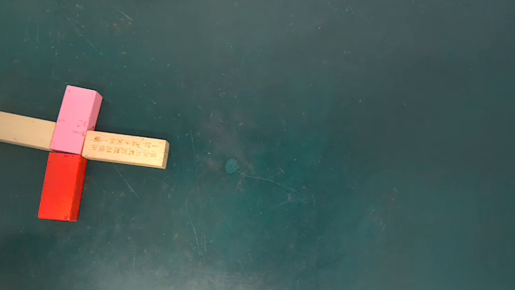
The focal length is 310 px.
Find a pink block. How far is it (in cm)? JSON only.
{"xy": [80, 108], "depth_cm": 30.6}
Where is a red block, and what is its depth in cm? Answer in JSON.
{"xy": [65, 172], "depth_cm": 29.6}
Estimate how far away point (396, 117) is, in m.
0.347
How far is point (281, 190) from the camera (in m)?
0.324
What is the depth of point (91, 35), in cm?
33.5
